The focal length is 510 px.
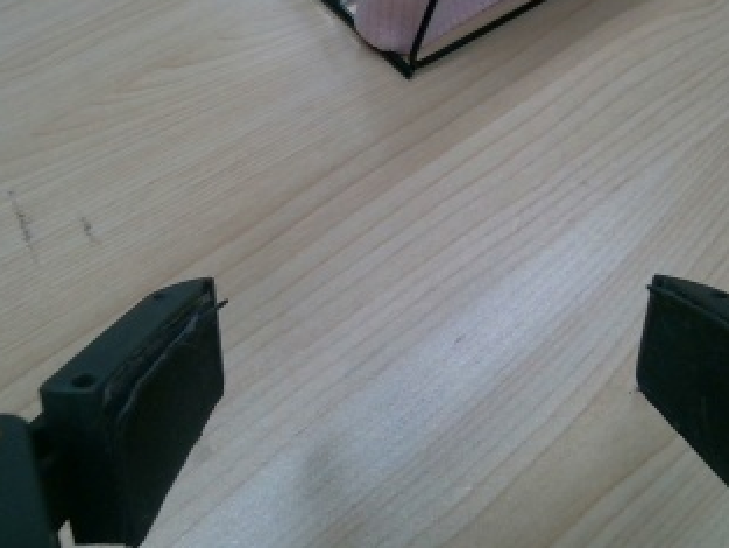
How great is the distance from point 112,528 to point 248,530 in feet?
0.28

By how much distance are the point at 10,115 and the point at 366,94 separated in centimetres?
16.1

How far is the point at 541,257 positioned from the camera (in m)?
0.17

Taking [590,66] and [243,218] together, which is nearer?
[243,218]

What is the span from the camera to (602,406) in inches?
5.89

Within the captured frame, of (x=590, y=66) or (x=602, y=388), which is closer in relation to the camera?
(x=602, y=388)

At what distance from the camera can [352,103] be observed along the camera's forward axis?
21.5cm

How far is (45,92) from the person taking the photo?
0.769 feet

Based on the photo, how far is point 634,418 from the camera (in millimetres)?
147

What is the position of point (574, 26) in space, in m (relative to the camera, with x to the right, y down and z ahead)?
(0.096, -0.113, 0.227)

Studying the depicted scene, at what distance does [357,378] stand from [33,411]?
10.5 centimetres

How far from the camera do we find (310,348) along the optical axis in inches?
6.54

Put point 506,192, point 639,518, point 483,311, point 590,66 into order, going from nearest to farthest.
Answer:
point 639,518, point 483,311, point 506,192, point 590,66

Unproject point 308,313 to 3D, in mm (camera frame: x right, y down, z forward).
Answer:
(-19, 13, 172)

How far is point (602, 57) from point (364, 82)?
104 mm

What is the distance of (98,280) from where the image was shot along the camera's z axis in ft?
0.61

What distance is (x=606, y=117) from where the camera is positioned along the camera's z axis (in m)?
0.20
